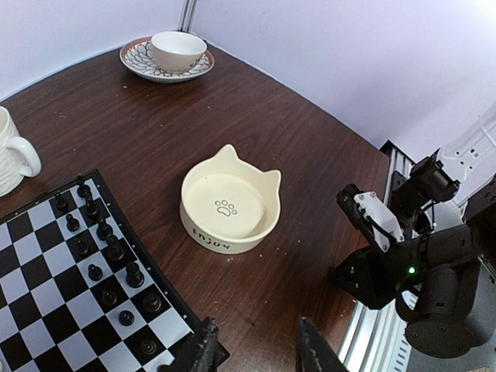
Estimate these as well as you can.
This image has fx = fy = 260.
In the robot's wrist image, does the tool tip move up or down to aim at the board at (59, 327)?
Answer:
down
How far is the fingertip position from the white bowl at (229, 209)? Measure in meters.
Answer:
0.254 m
Which way should I jog the tool to line it up with the board, left or right?
Answer:
left
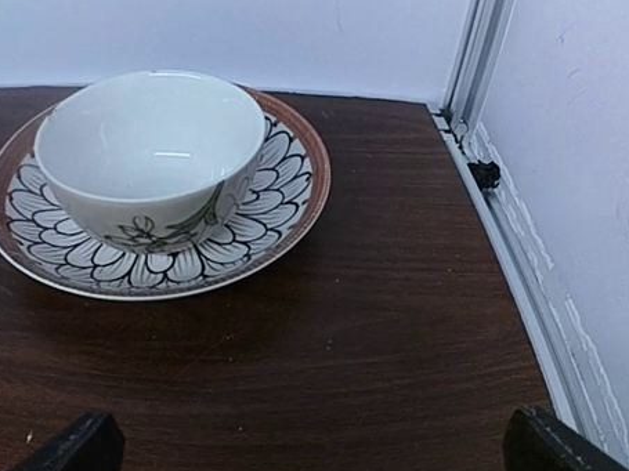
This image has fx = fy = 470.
How far is the fingertip position from the patterned plate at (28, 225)? Measure in meters.
Answer:
0.212 m
Which way should I jog the tool to line it up with the white bowl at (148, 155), left or right?
Answer:
left
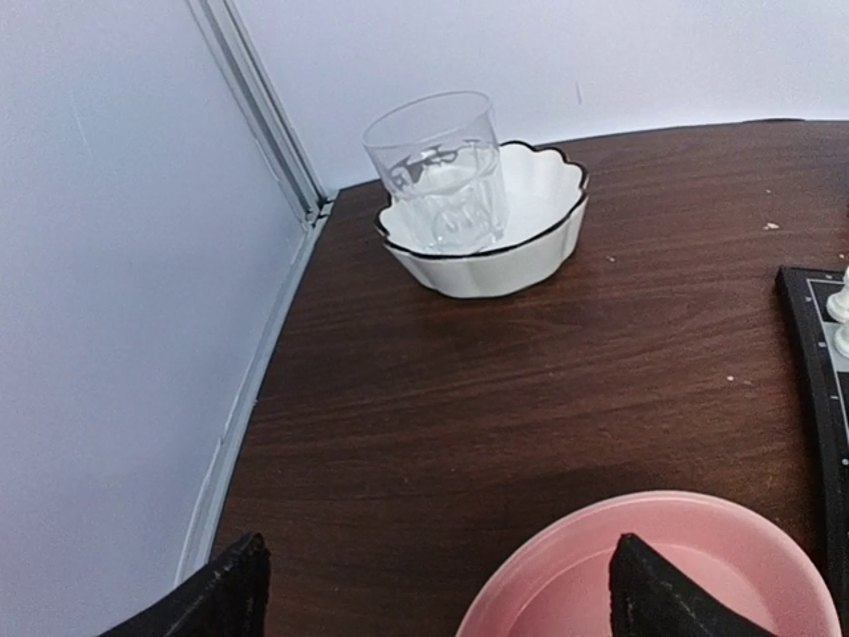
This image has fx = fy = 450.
How far is the fingertip position from the white bowl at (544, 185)? Measure in meters.
Answer:
0.279 m
